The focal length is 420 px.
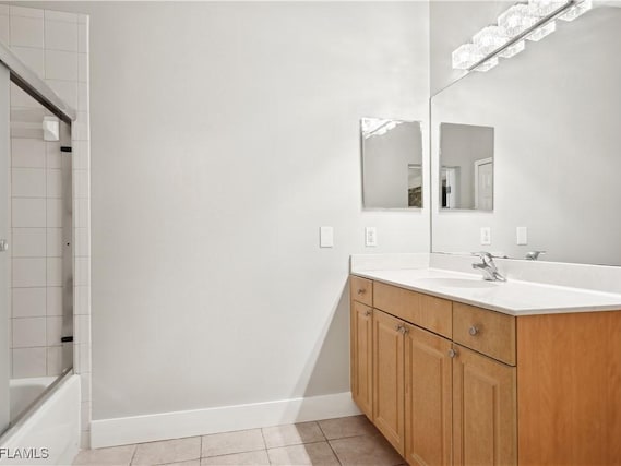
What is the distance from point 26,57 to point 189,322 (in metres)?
1.58

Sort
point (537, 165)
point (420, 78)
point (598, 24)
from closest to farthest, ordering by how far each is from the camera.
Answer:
point (598, 24), point (537, 165), point (420, 78)

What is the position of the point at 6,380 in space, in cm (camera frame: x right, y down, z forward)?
(-107, 52, 150)

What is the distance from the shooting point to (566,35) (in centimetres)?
164

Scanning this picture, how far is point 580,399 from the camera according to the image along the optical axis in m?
1.18

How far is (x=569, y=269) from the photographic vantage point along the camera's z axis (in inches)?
63.0

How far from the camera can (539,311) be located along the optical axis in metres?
1.15

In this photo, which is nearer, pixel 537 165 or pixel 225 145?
pixel 537 165

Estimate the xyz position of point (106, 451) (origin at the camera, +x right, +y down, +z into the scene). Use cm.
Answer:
(-103, 110, 214)

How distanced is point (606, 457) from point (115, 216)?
2267mm

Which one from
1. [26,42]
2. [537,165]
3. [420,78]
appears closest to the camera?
[537,165]

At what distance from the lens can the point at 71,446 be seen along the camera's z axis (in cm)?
201

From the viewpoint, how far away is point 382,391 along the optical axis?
204 cm

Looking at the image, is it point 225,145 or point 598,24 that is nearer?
point 598,24

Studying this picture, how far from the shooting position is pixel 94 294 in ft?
7.20

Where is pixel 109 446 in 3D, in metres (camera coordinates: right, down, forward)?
(-1.03, 1.10, 2.18)

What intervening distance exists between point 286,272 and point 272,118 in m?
0.89

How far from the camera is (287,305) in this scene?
7.97 feet

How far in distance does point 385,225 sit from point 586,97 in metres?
1.26

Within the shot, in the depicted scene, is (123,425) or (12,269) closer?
(12,269)

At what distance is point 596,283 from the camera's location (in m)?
1.48

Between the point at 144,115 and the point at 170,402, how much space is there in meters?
1.54

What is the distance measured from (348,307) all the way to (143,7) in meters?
2.01
